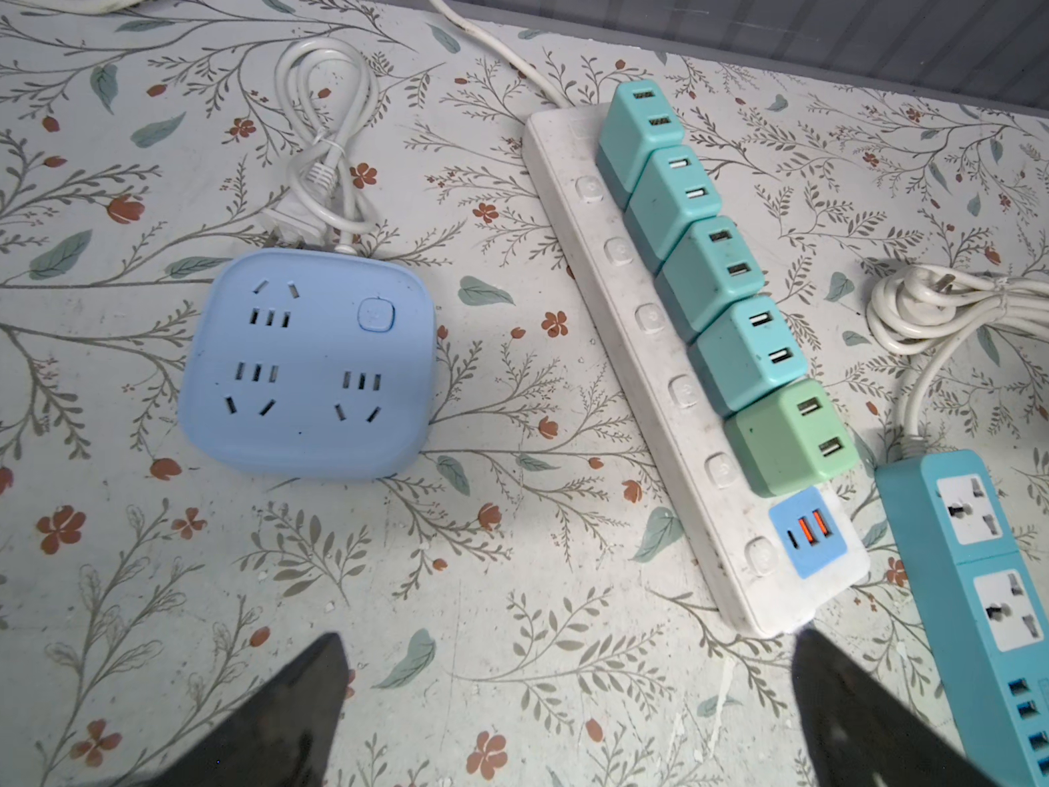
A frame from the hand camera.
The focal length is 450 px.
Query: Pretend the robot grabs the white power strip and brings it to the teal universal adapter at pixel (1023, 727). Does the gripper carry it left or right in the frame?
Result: Right
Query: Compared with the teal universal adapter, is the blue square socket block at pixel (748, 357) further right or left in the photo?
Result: Left
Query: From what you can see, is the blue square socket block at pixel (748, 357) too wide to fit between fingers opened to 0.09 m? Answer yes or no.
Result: No
